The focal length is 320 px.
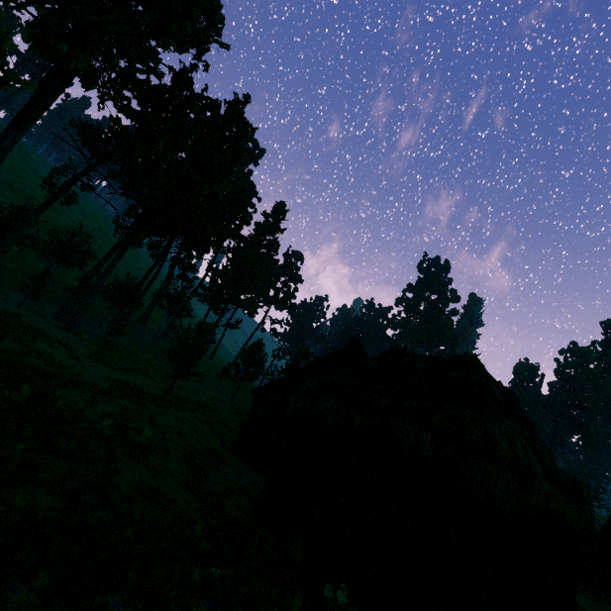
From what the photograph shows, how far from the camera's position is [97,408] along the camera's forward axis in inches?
401

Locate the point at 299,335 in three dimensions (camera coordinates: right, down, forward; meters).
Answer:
(-1.58, 7.18, 76.91)

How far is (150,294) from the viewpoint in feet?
242

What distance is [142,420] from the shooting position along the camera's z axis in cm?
1108

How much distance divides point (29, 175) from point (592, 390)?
128 meters

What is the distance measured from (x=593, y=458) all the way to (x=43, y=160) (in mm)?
155106

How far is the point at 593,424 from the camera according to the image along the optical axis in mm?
68793

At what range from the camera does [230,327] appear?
54221 millimetres

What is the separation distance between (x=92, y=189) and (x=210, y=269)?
2602 cm

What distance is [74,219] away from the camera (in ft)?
220

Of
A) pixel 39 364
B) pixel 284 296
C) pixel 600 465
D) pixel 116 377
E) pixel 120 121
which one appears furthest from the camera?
pixel 600 465

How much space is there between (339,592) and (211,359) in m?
57.0

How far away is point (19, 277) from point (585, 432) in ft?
346

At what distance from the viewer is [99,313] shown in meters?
44.5

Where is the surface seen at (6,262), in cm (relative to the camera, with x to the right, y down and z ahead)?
(-3699, -527, 3945)

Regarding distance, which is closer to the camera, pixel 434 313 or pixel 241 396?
pixel 241 396

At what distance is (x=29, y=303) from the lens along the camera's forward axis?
31.8 m

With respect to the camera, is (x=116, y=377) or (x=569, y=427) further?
(x=569, y=427)

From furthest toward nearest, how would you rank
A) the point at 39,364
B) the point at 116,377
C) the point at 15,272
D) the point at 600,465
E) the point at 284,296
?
the point at 600,465 → the point at 284,296 → the point at 15,272 → the point at 116,377 → the point at 39,364

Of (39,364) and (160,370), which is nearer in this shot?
(39,364)

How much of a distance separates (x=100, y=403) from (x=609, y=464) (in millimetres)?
111396

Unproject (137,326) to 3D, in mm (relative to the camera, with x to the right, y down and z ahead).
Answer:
(-25721, 3151, 48492)

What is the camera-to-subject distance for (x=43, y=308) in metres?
33.1
